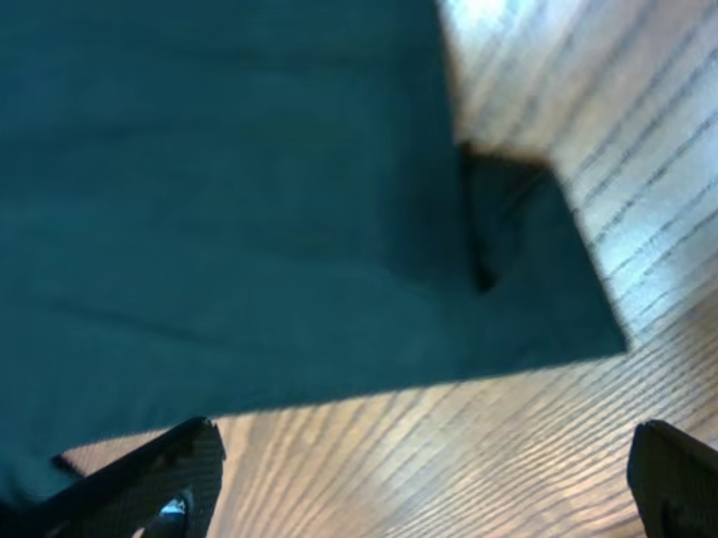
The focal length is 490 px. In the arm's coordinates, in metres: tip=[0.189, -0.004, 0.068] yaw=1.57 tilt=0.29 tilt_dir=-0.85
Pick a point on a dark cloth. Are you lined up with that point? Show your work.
Dark cloth: at (235, 251)
Going straight down, the gripper lands at: (481, 232)
Offset right in the picture ≈ -0.097 m
Offset up in the picture ≈ -0.023 m
Picture right, in the arm's axes = (cos(yaw), sin(yaw)) = (cos(1.57), sin(1.57)) = (0.001, 1.000)
Picture up, in the arm's axes = (-sin(yaw), cos(yaw)) = (-1.000, 0.001)
Move = offset right * picture right + offset up * picture up = -0.097 * (0.001, 1.000) + (-0.023) * (-1.000, 0.001) = (0.023, -0.097) m
Target = tip + move = (0.189, -0.004) + (0.023, -0.097) = (0.212, -0.101) m
Length of the move = sqrt(0.023^2 + (-0.097)^2) = 0.100 m
Lined up (within 0.02 m)? 0.100 >= 0.02, so no
